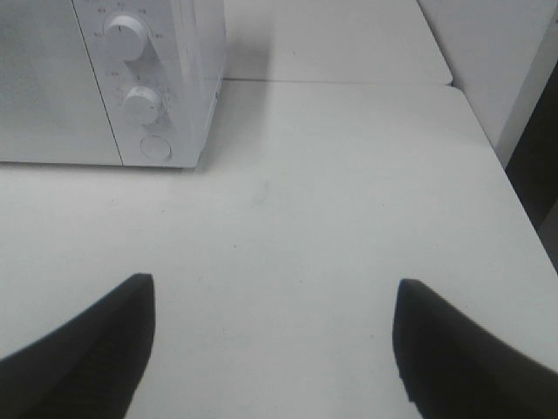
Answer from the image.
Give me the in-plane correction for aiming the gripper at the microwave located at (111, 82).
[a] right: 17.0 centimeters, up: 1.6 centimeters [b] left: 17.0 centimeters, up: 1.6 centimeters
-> b
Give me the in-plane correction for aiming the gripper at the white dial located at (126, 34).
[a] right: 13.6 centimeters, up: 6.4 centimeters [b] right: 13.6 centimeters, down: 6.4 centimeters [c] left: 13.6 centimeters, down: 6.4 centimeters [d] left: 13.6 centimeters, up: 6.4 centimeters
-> d
